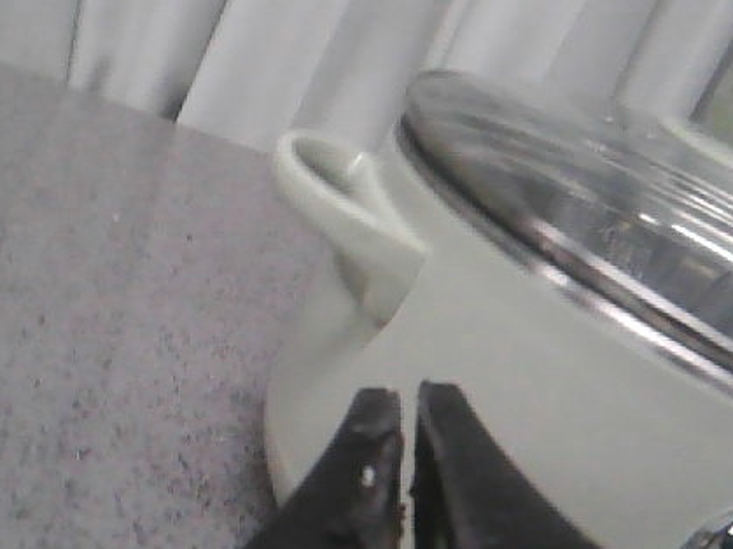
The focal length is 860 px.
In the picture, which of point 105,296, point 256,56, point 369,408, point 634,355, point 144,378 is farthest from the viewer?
point 256,56

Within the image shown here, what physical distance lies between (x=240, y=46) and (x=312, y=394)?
0.431 m

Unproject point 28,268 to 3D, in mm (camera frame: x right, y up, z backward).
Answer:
(-151, 3, -397)

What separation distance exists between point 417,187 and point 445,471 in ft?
0.537

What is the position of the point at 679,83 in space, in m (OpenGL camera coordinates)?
(0.260, 0.159, -0.702)

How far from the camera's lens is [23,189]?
465mm

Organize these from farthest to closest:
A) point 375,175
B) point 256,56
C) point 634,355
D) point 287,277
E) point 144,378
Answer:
point 256,56 > point 287,277 > point 144,378 > point 375,175 > point 634,355

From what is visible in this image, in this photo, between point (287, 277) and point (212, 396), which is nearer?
point (212, 396)

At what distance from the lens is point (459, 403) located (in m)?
0.107

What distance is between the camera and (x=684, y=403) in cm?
19.7

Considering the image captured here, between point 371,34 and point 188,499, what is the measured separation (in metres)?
0.438

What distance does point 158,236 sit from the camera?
1.568 ft

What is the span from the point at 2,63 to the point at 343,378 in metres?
0.477

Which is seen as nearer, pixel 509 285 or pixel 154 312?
pixel 509 285

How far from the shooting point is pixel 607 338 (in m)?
0.202

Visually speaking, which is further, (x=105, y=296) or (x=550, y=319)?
(x=105, y=296)

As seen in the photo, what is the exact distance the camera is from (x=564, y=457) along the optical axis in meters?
0.210

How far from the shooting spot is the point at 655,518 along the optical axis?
0.205m

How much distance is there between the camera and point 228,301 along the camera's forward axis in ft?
1.458

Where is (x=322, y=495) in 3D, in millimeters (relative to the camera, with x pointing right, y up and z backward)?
(-4, -21, -84)

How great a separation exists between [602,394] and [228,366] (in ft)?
0.720

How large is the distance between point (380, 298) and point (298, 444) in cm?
5.8

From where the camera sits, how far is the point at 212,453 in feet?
1.082
